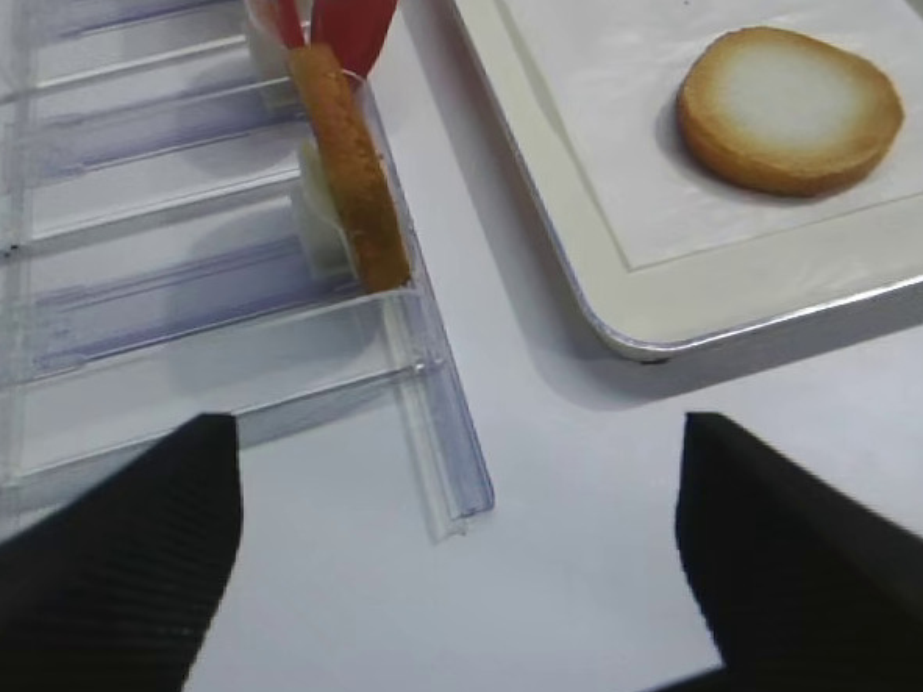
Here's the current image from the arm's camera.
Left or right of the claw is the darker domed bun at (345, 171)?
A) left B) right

A

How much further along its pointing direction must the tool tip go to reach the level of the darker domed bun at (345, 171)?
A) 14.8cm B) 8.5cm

A

